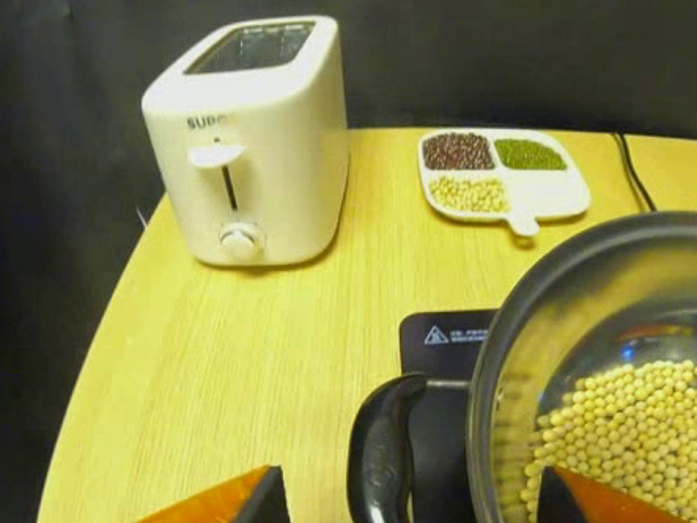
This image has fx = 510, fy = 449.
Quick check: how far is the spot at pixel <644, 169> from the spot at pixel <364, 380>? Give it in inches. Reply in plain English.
Close to 15.6 inches.
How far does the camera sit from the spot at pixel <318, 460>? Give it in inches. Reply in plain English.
Around 10.5 inches.
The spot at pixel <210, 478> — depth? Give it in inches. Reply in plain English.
10.3 inches, roughly.
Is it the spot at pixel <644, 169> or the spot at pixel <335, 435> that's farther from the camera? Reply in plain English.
The spot at pixel <644, 169> is the more distant one.
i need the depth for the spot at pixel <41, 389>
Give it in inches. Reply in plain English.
Around 22.4 inches.
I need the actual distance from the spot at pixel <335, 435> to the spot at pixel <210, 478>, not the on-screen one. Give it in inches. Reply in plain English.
It's about 3.2 inches.
